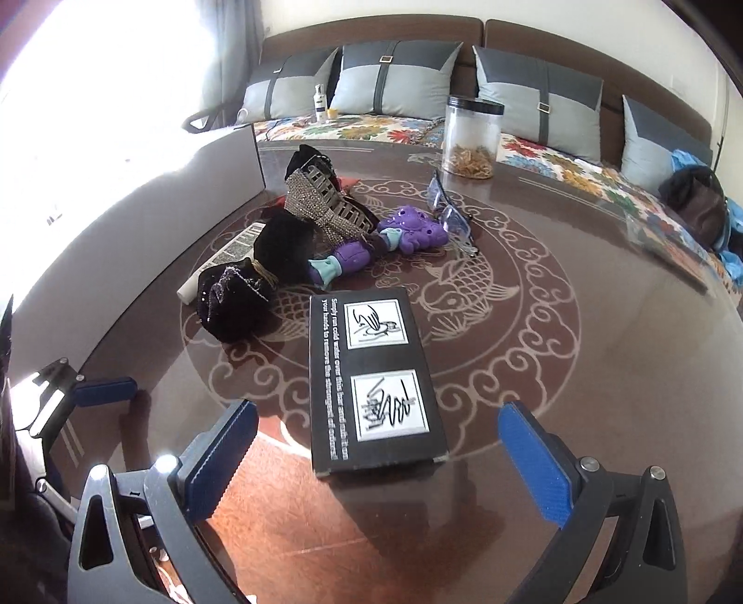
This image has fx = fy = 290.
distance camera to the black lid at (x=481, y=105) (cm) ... 27.8
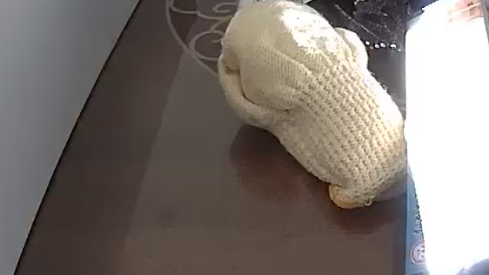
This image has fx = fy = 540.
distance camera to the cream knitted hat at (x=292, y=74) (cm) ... 20.7
